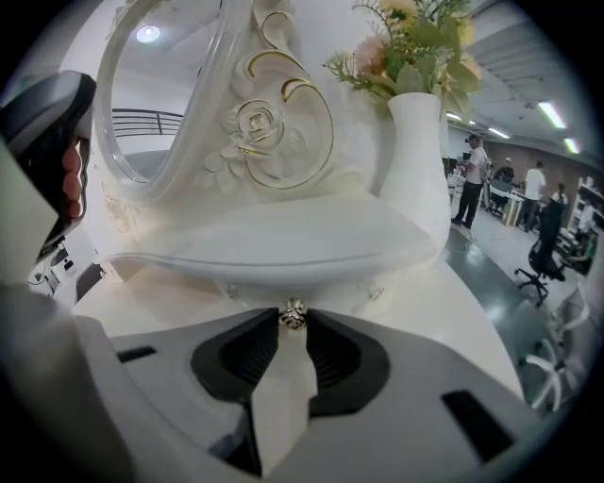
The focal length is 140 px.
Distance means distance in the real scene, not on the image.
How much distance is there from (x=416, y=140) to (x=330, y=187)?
113 mm

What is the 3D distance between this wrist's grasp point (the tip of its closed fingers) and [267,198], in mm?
142

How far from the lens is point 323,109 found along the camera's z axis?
123 millimetres

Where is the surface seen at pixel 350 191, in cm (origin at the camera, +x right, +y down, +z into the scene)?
(6.5, -6.1, 16.7)

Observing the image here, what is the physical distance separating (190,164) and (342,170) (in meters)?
0.22

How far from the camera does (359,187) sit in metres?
0.16

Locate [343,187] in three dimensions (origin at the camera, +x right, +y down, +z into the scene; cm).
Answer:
(5.7, -6.6, 16.7)

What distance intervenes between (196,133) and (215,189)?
84 mm

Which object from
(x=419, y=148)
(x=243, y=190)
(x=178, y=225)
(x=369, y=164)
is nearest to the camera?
(x=419, y=148)

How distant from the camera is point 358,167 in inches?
6.23

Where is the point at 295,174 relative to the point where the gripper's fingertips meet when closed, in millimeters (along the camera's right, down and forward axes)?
(4, -134, 61)

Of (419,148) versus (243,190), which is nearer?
(419,148)

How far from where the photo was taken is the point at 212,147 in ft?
0.52

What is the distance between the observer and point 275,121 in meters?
0.13

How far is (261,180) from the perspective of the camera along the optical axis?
175mm

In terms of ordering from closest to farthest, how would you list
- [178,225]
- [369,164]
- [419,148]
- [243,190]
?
1. [419,148]
2. [369,164]
3. [243,190]
4. [178,225]

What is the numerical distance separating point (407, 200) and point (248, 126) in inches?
7.70

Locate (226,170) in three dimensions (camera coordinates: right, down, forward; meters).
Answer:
(-0.100, -0.097, 0.174)

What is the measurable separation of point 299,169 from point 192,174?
167mm

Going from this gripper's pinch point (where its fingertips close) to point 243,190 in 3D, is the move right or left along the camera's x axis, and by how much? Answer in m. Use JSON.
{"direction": "left", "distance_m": 0.069}

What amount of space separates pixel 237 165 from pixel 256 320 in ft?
0.59

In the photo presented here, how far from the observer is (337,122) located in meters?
0.13

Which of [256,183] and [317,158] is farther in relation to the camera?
[256,183]

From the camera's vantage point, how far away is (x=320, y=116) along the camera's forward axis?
0.13 metres

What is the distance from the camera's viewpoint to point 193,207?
0.21 meters
